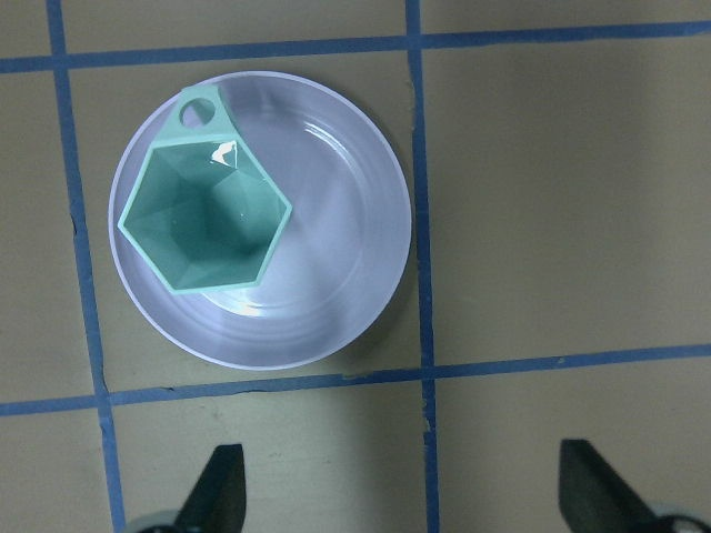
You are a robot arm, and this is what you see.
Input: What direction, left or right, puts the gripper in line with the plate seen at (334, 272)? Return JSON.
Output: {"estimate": "left"}
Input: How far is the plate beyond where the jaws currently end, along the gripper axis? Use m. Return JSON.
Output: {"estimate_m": 0.214}
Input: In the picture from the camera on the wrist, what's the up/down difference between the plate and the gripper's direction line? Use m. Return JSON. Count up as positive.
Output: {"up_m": 0.031}
